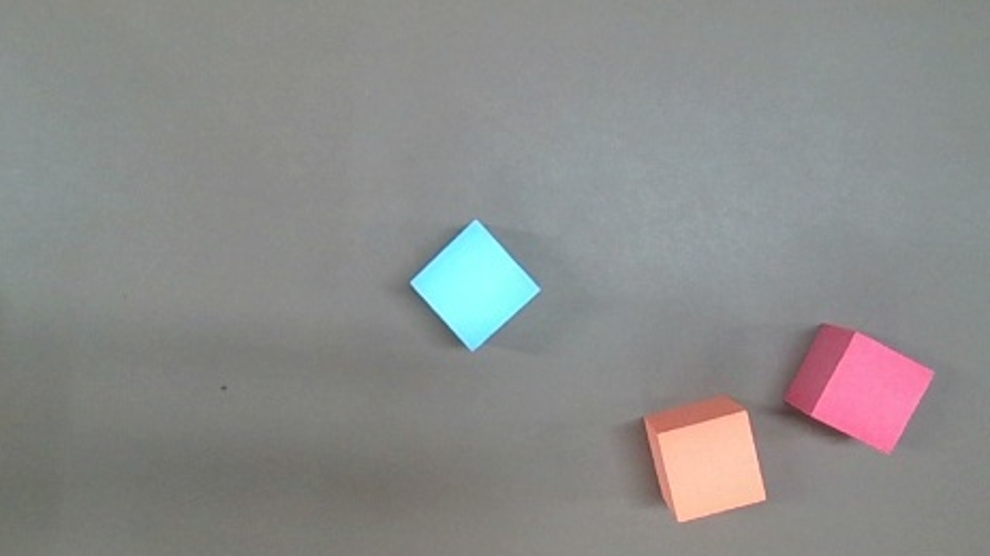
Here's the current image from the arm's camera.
To switch this shot from landscape to portrait, suppose you rotate it a quarter turn to the left, counterclockwise. Would the pink cube at (862, 388) then sit above or below the blue cube at (473, 285)?
A: above
B: below
A: above
Copying the photo's arrangement of the blue cube at (473, 285) and the pink cube at (862, 388) onto a shelf, which side would the pink cube at (862, 388) occupy, right or left?
A: right
B: left
A: right
Tearing strips off a print of this image starting at its bottom, which of the neighbour cube at (702, 441) or the blue cube at (473, 285) is torn away first?
A: the neighbour cube
B: the blue cube
A: the neighbour cube
If the image were rotated by four quarter turns, would the neighbour cube at (702, 441) sit on the right or left?
A: right
B: left
A: right
